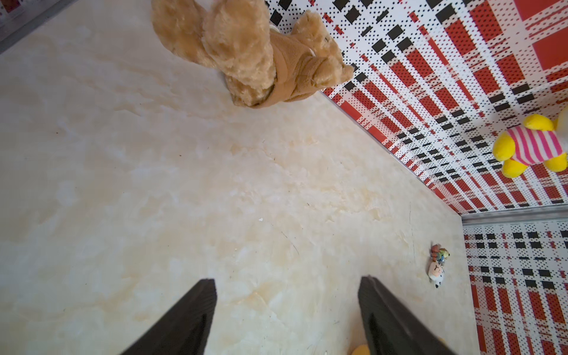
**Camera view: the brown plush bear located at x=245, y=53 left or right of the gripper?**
left

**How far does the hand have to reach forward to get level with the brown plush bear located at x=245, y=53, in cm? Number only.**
15.8

